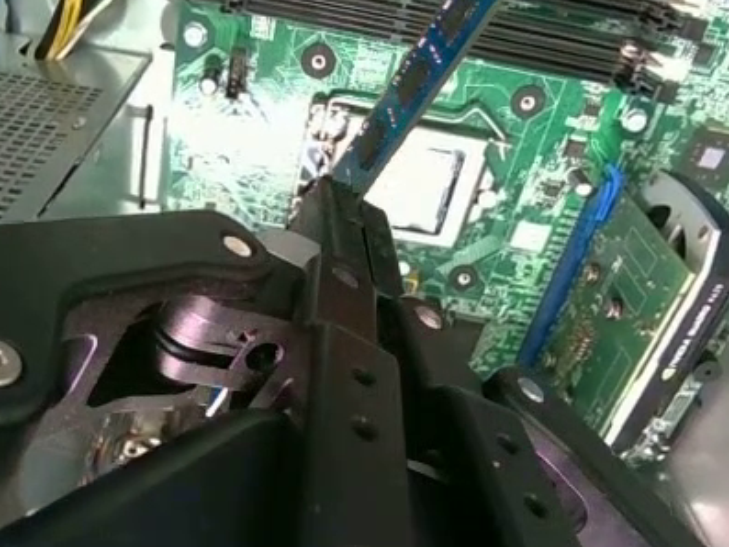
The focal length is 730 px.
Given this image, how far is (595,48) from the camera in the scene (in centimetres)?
25.2

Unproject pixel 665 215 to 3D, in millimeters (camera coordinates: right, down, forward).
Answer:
(97, -19, 246)

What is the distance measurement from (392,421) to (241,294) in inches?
1.41

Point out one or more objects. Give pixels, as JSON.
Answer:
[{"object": "ram", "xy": [454, 13]}]

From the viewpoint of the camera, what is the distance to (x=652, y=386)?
24.3cm

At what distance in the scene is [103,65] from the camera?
24.2 centimetres

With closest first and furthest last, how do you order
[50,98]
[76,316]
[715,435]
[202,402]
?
[76,316] → [202,402] → [50,98] → [715,435]

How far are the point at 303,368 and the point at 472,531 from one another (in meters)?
0.029

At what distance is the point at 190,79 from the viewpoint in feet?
0.834

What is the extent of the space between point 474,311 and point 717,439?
12.3 centimetres

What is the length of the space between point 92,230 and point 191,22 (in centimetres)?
16.9

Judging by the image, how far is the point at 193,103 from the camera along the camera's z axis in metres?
0.259

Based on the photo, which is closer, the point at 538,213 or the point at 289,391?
the point at 289,391

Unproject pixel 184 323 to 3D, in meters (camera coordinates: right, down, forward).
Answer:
(-0.027, 0.008, 0.109)

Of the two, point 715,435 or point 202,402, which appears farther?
point 715,435

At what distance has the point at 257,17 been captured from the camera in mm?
244

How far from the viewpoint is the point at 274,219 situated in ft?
0.936

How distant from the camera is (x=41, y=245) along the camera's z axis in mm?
87
